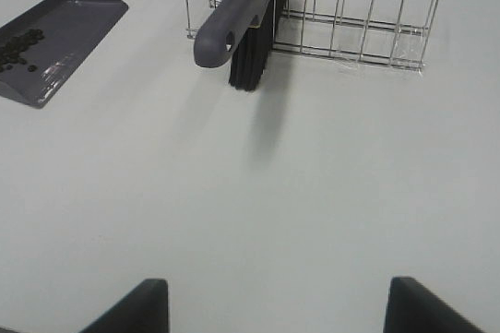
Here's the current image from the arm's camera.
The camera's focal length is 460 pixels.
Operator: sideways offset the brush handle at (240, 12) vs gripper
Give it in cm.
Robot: Left: 2.4 centimetres.
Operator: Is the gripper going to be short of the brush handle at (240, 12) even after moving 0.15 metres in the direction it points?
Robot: Yes.
